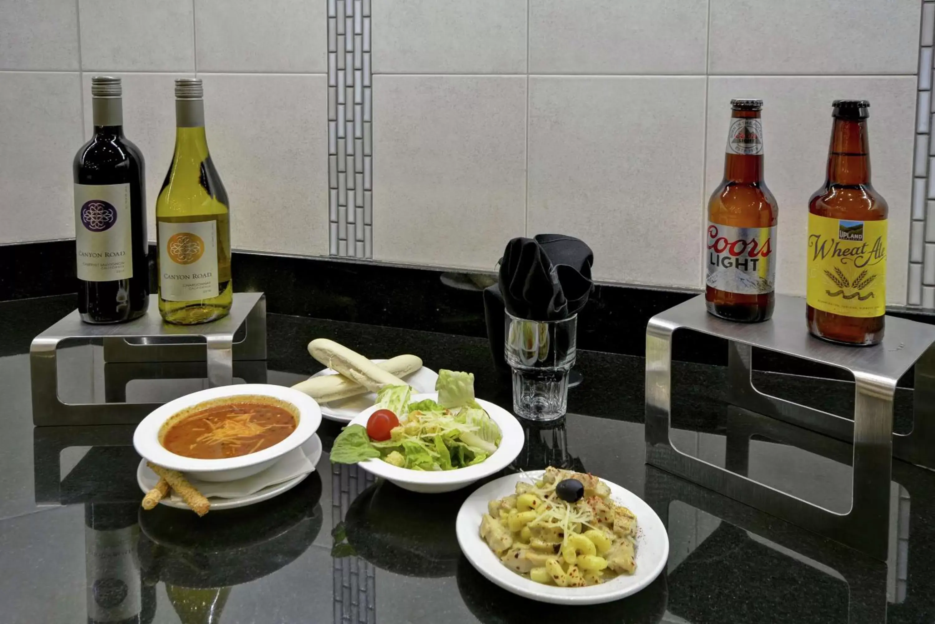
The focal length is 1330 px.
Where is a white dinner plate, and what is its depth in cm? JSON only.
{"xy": [556, 594], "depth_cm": 116.3}
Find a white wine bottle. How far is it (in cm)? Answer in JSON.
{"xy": [194, 222], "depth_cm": 157.9}
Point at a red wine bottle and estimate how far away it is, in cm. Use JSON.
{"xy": [110, 214], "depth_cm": 155.1}
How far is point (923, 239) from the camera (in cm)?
162.7
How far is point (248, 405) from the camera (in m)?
1.435
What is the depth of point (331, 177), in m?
1.947
